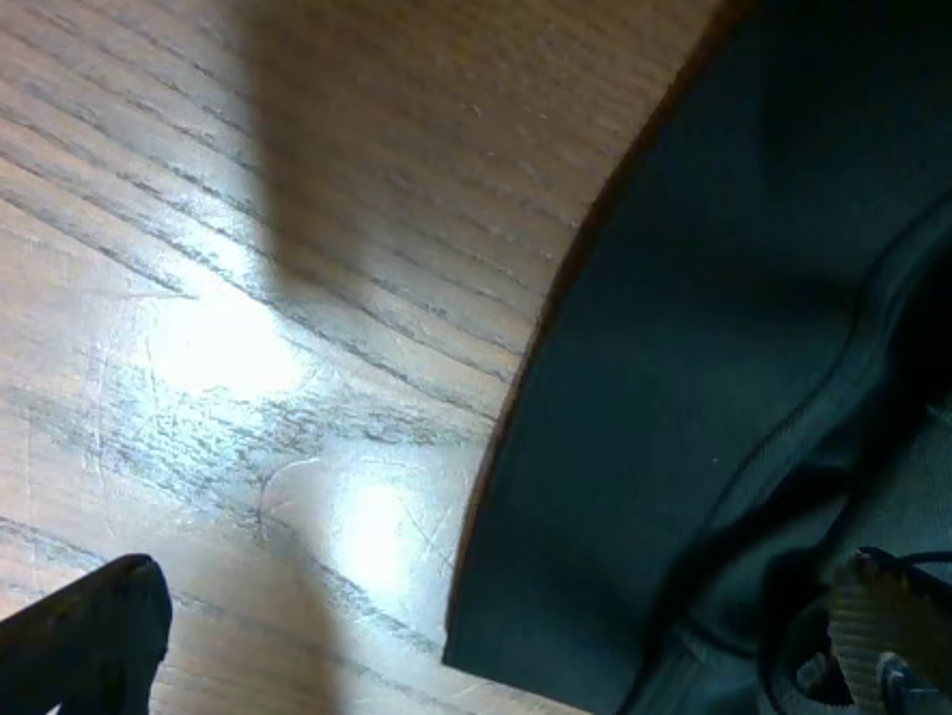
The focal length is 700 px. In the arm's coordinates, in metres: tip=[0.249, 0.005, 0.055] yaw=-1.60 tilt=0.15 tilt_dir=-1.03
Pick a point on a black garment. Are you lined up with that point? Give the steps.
Black garment: pixel (785, 309)
Spot straight below the gripper: (458, 379)
Gap right in the picture: about 0.071 m
Gap up in the picture: about 0.018 m
Picture right, in the arm's axes = (cos(yaw), sin(yaw)) = (cos(-1.60), sin(-1.60)) = (-0.029, -1.000)
Picture up, in the arm's axes = (-sin(yaw), cos(yaw)) = (1.000, -0.029)
Move = gap right * picture right + gap up * picture up = 0.071 * (-0.029, -1.000) + 0.018 * (1.000, -0.029) = (0.016, -0.072) m
Goal = tip + move = (0.249, 0.005) + (0.016, -0.072) = (0.265, -0.067) m
Length of the move = sqrt(0.016^2 + (-0.072)^2) = 0.074 m
Lined up (within 0.02 m)? 0.074 >= 0.02, so no
